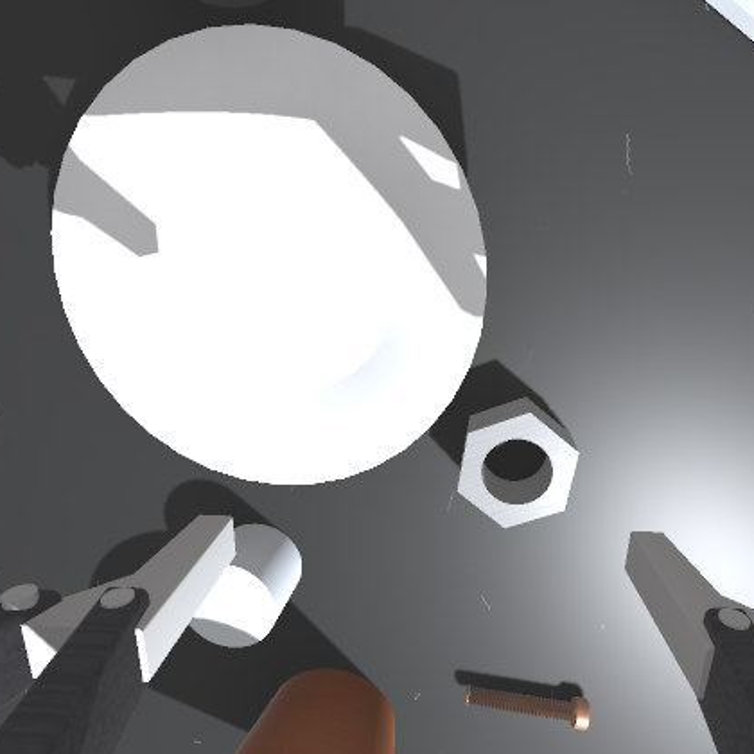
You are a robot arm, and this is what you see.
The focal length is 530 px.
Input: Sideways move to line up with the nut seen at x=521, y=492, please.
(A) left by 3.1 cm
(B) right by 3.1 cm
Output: B
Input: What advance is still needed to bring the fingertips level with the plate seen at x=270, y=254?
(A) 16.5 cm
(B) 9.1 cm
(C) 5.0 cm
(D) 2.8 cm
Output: B
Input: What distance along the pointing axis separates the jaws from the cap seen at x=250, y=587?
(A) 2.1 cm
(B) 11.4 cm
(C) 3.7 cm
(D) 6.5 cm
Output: D
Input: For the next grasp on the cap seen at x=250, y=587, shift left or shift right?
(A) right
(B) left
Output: B
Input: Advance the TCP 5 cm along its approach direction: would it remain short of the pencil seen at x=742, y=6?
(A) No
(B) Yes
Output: B
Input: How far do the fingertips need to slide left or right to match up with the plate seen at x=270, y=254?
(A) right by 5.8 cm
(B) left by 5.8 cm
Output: B
